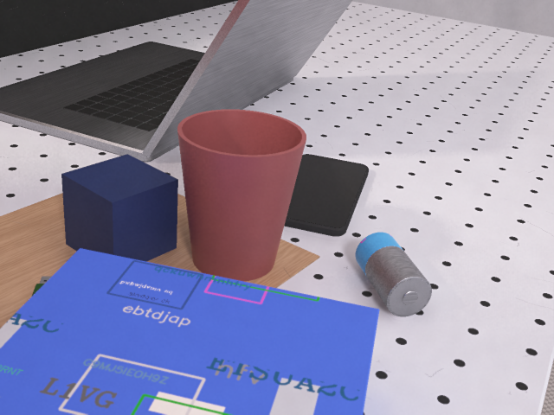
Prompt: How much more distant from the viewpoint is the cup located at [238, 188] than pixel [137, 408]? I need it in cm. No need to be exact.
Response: 15

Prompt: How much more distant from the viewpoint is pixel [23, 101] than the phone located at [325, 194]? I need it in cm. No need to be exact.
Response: 13

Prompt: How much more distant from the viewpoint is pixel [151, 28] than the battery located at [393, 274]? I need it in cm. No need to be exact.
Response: 69

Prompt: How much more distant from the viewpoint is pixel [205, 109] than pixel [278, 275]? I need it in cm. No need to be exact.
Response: 19

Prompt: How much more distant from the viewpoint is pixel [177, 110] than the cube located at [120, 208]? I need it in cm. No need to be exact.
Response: 15

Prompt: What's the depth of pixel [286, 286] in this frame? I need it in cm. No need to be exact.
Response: 48

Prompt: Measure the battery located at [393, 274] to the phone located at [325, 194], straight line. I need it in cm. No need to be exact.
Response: 16

